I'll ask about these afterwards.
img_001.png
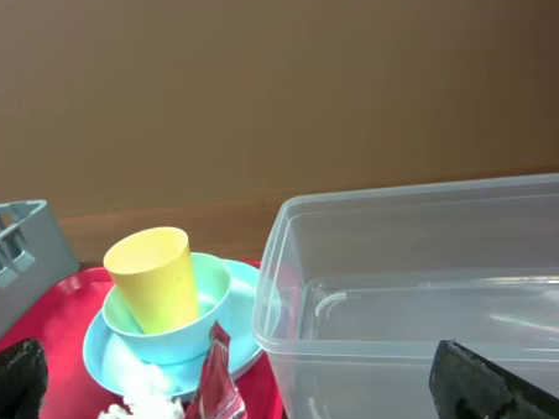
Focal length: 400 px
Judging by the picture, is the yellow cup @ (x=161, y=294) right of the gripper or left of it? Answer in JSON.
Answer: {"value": "left"}
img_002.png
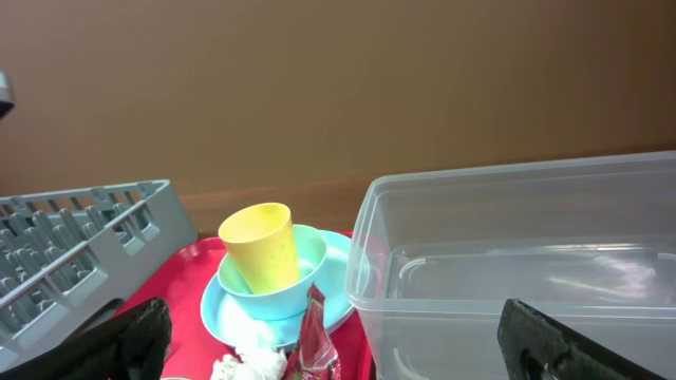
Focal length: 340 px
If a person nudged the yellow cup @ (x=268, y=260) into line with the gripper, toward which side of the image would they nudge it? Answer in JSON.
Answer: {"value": "right"}
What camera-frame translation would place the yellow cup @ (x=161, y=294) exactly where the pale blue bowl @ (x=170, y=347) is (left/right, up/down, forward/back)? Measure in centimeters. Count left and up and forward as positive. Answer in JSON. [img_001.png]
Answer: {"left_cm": -1, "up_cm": -4, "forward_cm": -1}
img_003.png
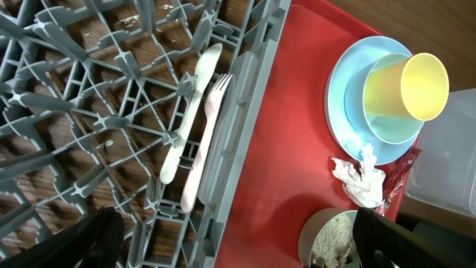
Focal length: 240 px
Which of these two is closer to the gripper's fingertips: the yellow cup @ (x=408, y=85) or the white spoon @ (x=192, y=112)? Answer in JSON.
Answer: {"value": "white spoon"}
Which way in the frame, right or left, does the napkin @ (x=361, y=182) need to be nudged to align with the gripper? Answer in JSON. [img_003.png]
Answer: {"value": "left"}
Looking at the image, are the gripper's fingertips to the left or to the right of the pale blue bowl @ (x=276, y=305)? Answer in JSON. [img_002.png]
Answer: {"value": "right"}
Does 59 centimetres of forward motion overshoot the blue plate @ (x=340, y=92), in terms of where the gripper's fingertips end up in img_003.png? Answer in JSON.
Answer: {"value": true}
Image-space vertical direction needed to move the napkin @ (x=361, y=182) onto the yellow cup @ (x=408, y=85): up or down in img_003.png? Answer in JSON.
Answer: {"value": "up"}
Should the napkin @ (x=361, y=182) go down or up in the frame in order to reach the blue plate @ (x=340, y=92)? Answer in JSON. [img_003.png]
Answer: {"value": "up"}
